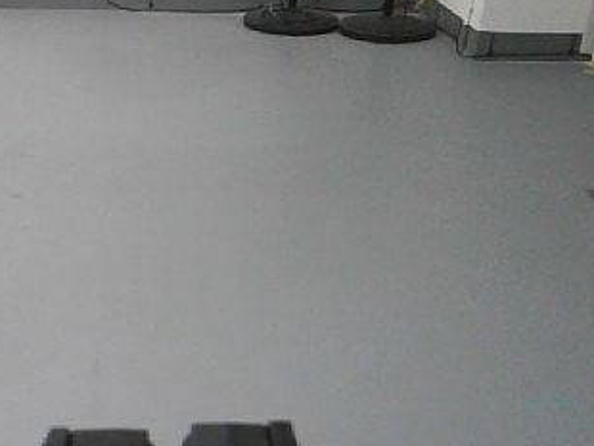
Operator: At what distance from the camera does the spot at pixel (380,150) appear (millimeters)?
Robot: About 2750 mm from the camera.
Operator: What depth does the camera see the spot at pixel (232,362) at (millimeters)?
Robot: Around 1718 mm.
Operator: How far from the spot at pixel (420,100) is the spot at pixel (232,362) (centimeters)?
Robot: The distance is about 165.7 cm.
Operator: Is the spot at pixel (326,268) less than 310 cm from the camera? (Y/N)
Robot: Y
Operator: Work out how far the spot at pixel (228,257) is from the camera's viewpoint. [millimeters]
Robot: That's 2087 mm.
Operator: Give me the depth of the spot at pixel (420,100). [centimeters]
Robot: Approximately 315.9 cm.
